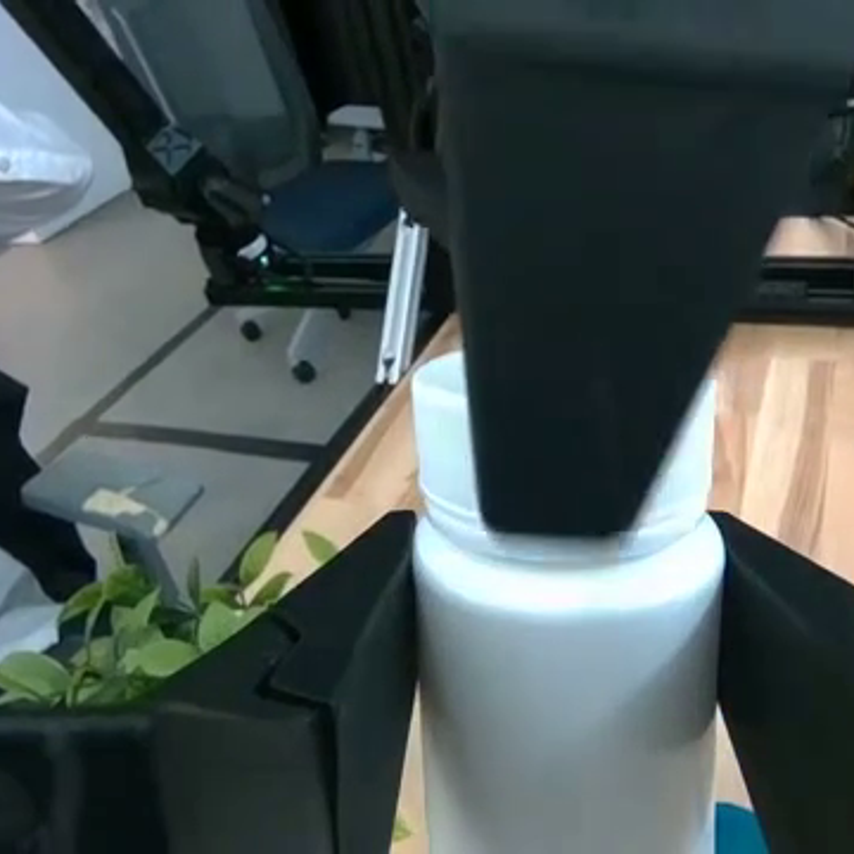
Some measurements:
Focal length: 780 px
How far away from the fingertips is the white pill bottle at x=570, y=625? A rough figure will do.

About 0.03 m straight-line.

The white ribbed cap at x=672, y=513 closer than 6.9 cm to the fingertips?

Yes

